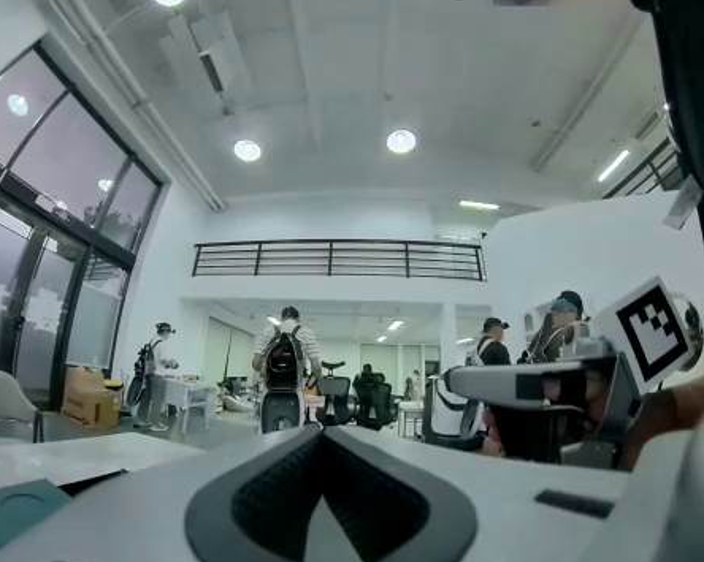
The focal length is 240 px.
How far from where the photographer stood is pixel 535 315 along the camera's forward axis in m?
2.909

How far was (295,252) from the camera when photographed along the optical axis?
476.3 centimetres

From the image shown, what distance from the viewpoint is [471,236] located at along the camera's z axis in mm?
5677

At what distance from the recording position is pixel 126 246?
312.7cm

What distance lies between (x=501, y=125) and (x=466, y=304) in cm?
375.3

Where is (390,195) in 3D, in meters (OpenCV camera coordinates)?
(0.890, -1.939, 5.375)

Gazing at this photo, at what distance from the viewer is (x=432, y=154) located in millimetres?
5126

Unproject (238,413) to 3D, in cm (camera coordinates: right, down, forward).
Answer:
(-286.1, 338.7, 508.8)

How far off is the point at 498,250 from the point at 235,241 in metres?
5.148

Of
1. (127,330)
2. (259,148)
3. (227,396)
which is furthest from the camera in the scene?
(227,396)

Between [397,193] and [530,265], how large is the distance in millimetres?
3158

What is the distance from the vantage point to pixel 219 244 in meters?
4.688

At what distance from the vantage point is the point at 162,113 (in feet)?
9.997

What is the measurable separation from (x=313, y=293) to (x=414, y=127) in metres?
3.931

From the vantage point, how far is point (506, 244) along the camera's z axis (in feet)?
12.563

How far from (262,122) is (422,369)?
7.885 metres

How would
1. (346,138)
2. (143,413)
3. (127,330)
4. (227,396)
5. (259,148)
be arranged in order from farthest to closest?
(227,396) → (346,138) → (259,148) → (127,330) → (143,413)

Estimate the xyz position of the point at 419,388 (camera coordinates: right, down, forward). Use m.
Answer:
(2.138, 3.254, 6.836)

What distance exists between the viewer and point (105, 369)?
2.480 m

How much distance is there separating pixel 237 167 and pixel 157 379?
187.37 inches

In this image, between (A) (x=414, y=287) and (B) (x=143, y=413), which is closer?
(B) (x=143, y=413)

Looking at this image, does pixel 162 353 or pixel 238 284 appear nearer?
pixel 162 353
